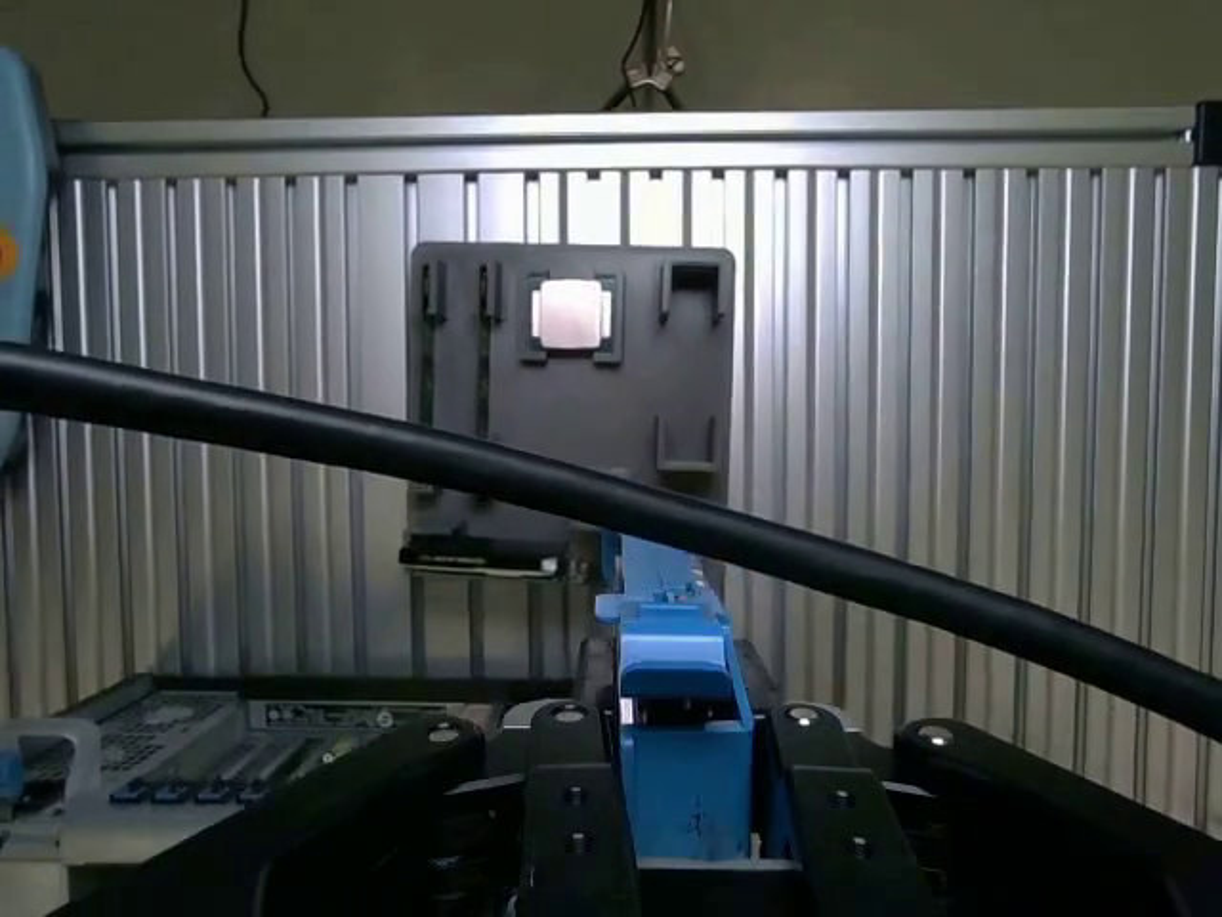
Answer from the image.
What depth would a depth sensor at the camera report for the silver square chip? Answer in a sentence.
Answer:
The depth of the silver square chip is 46 centimetres.
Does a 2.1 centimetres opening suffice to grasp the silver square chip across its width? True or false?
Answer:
false
